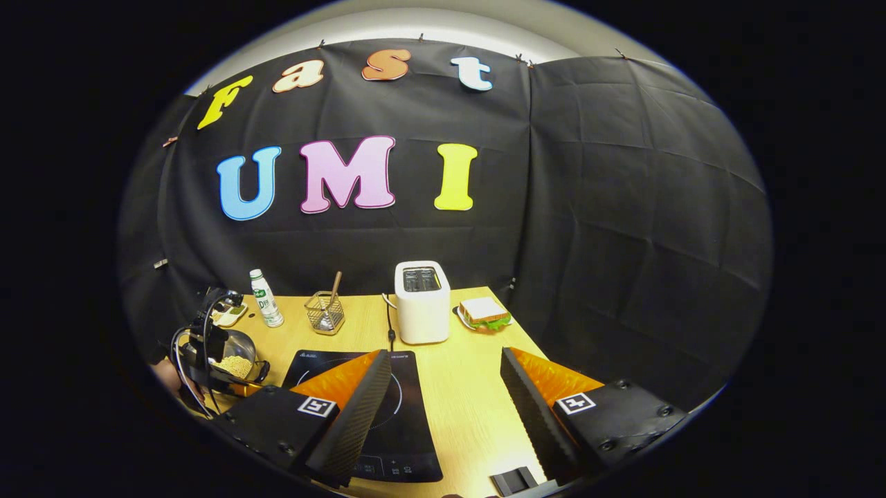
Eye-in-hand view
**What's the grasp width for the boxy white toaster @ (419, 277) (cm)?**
12.0 cm

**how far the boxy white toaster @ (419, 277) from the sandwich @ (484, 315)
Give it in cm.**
21.0 cm

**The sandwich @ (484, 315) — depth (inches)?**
22.2 in

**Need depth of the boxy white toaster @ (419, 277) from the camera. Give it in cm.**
58.1 cm

